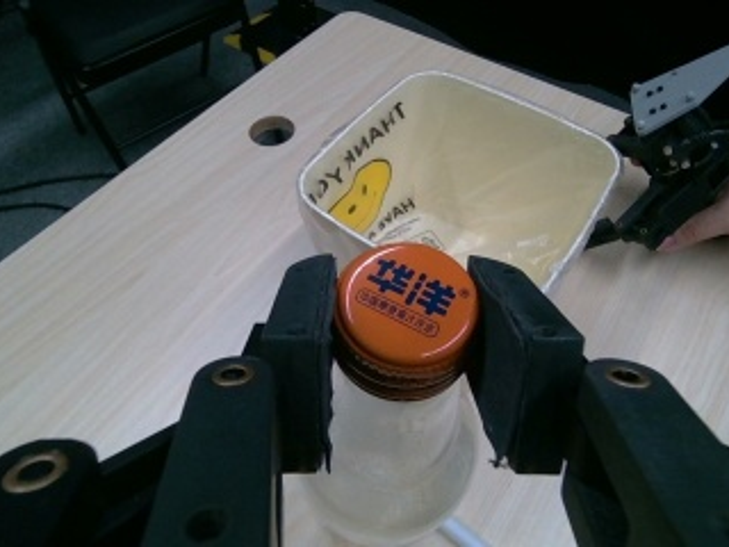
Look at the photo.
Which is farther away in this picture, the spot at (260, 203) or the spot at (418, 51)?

The spot at (418, 51)

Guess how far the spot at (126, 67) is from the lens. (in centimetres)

Approximately 105.0 cm

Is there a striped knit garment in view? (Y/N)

N

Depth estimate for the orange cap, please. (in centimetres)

Approximately 9.3 cm

